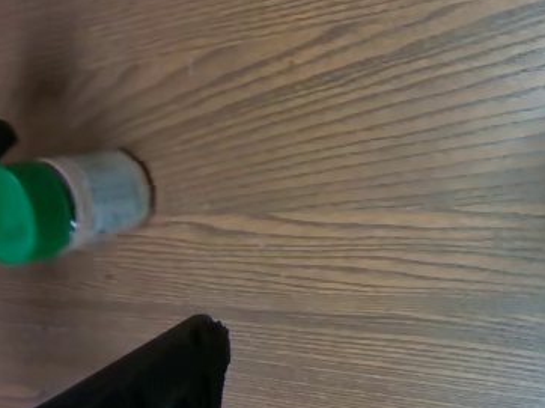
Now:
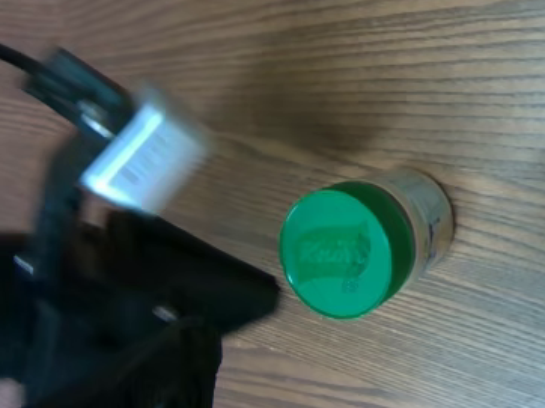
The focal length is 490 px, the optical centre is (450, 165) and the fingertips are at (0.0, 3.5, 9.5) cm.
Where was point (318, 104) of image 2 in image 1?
[262, 173]
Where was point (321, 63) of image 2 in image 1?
[257, 134]
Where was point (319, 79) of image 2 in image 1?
[258, 148]
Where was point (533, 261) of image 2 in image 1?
[489, 282]
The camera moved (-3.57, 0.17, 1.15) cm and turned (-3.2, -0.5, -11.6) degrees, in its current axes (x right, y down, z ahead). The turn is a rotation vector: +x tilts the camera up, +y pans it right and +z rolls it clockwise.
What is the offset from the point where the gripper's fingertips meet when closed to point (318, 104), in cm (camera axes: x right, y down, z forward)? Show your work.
Same point in image 1: (262, 173)
Lens distortion: small
Without the rotation = (262, 173) rotated by (3.2, 0.5, 11.6) degrees = (271, 108)
Disparity in x = 271 - 318 = -47 px
Pixels from centre = 271 - 450 = -179 px
Depth = (focal length * move right - pixels from centre * move ahead) / disparity = (490 * (-3.57) - (-179) * 1.15) / (-47) = (-1749.3 - (-205.85)) / (-47) = -1543.45 / (-47) = 32.8 cm
Right of the camera = (x - centre x) * depth / focal length = (318 - 450) * 32.8 / 490 = -8.8 cm
Down from the camera = (y - centre y) * depth / focal length = (104 - 165) * 32.8 / 490 = -4.1 cm
Offset = (right, down, depth) - fingertips = (-8.8, -4.1, 32.8) - (0.0, 3.5, 9.5) = (-8.8, -7.6, 23.3) cm
Between the fingers? no
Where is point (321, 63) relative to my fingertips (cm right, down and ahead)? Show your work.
Same point in image 1: (257, 134)
Lens distortion: small
Without the rotation = (257, 134) rotated by (3.2, 0.5, 11.6) degrees = (273, 69)
Disparity in x = 273 - 321 = -48 px
Pixels from centre = 273 - 450 = -177 px
Depth = (focal length * move right - pixels from centre * move ahead) / disparity = (490 * (-3.57) - (-177) * 1.15) / (-48) = (-1749.3 - (-203.55)) / (-48) = -1545.75 / (-48) = 32.2 cm
Right of the camera = (x - centre x) * depth / focal length = (321 - 450) * 32.2 / 490 = -8.5 cm
Down from the camera = (y - centre y) * depth / focal length = (63 - 165) * 32.2 / 490 = -6.7 cm
Offset = (right, down, depth) - fingertips = (-8.5, -6.7, 32.2) - (0.0, 3.5, 9.5) = (-8.5, -10.2, 22.7) cm
Between the fingers? no
